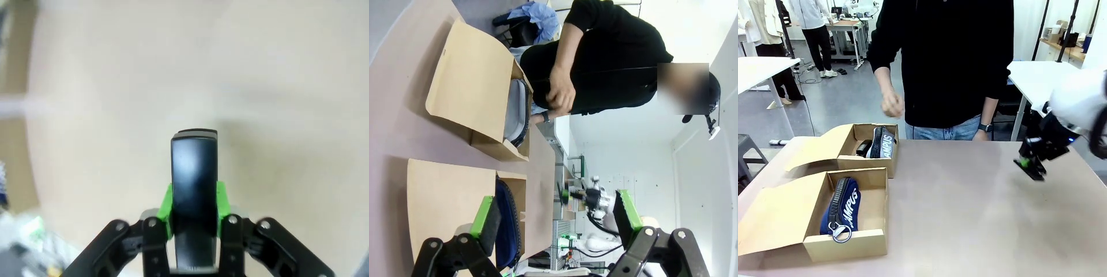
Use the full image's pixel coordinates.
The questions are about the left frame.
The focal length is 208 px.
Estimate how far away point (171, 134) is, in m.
0.276
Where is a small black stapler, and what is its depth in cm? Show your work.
Position in the image: (194, 173)
Edge pixels: (172, 199), (216, 199)
Span in the image = 216 - 172 = 44 px
Physical span ≈ 2.7 cm
Distance = focal length × physical span / span in the image = 208 × 2.7 / 44 = 12.8 cm
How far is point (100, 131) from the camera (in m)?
0.310
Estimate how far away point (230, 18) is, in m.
0.227
